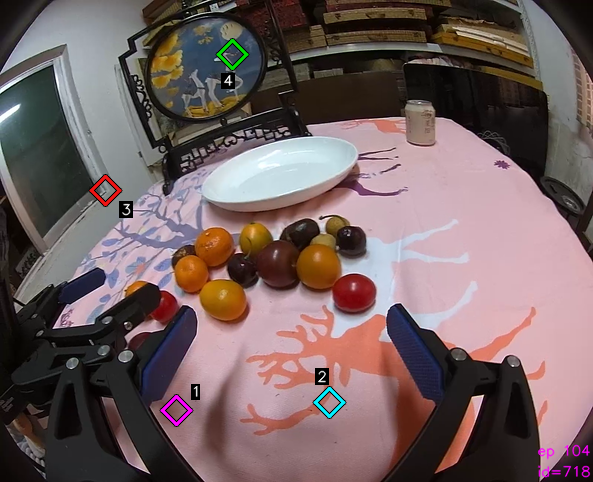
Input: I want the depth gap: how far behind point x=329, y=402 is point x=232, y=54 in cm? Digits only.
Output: 28.0
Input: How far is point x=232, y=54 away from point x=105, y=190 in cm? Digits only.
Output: 119.4
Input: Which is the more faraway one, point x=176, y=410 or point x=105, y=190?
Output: point x=105, y=190
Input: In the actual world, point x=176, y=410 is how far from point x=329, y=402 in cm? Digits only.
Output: 11.6
